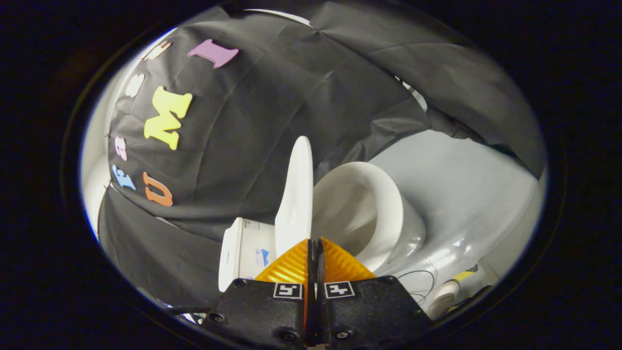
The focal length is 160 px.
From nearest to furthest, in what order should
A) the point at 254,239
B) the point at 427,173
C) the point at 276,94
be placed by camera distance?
1. the point at 254,239
2. the point at 427,173
3. the point at 276,94

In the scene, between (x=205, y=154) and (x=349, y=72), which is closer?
(x=349, y=72)

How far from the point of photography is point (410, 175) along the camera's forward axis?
67.8cm

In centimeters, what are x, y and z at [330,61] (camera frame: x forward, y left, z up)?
(52.1, -6.8, 61.2)

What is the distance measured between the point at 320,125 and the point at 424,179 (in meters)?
0.650

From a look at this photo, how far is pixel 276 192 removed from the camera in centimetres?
113.7

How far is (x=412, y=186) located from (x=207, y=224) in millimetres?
1603

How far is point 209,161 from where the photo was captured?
0.816 metres

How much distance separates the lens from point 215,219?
44.84 inches

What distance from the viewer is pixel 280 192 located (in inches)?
44.91

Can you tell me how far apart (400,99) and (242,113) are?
0.865 metres

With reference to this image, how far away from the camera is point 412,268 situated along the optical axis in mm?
411

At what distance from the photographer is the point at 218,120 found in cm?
67.8

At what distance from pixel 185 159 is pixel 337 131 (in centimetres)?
99.9

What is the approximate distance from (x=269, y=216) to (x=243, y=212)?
0.240 meters

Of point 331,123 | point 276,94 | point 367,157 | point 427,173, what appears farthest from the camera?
point 367,157

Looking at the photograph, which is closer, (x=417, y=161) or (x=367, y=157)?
(x=417, y=161)

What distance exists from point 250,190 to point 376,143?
3.073 ft

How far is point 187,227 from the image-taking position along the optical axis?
1.005 metres

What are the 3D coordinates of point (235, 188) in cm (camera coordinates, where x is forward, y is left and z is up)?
(101.1, 57.0, -9.1)

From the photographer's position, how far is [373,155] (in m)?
0.976

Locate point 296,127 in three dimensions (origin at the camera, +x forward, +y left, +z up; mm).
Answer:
(846, 107, 327)
